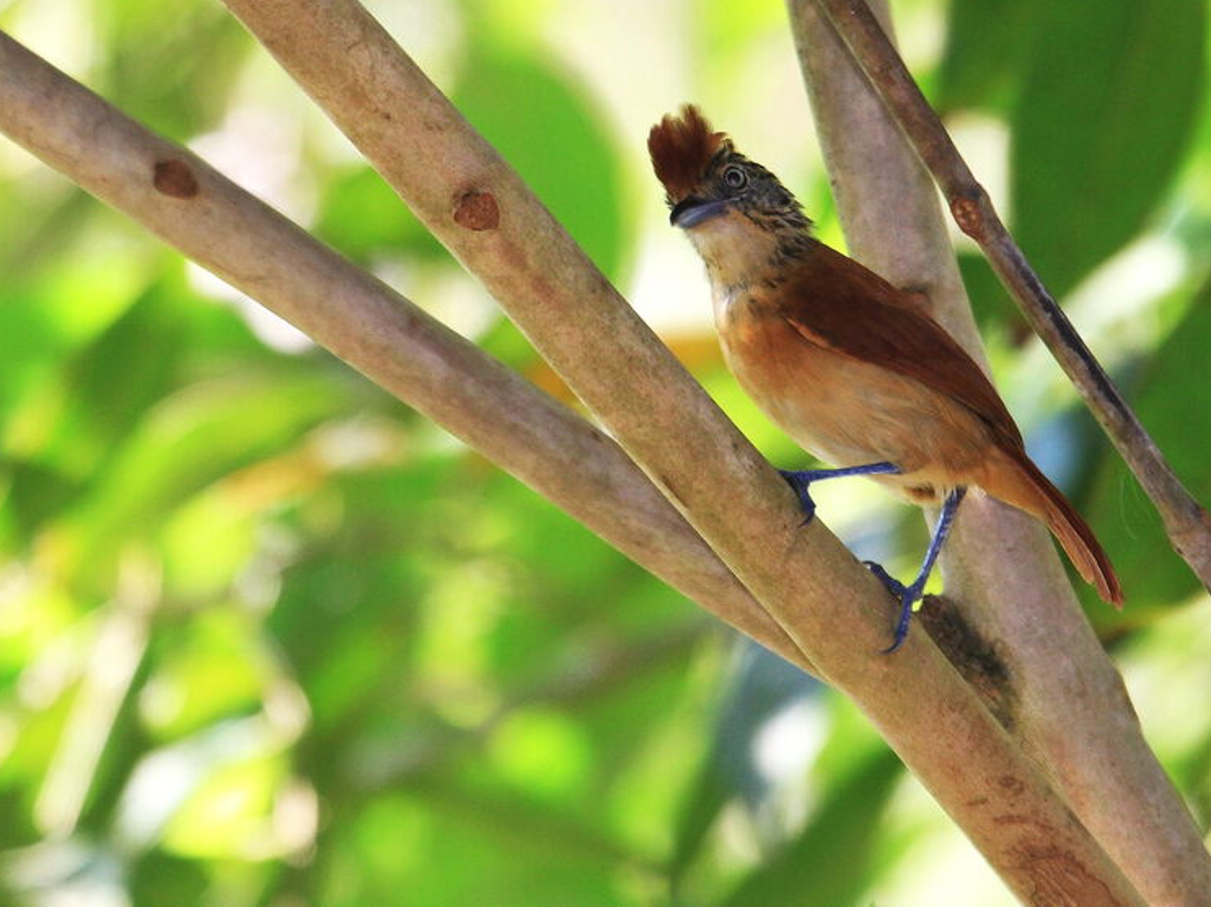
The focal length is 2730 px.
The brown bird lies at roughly 0.614 m from the camera.
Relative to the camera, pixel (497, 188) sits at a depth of 0.462 m.
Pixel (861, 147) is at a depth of 0.555 m.
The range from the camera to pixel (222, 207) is 0.492 m.
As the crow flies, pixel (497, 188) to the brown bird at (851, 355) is 0.173 m.
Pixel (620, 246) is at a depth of 0.853 m.
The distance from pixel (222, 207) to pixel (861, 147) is 0.139 m.
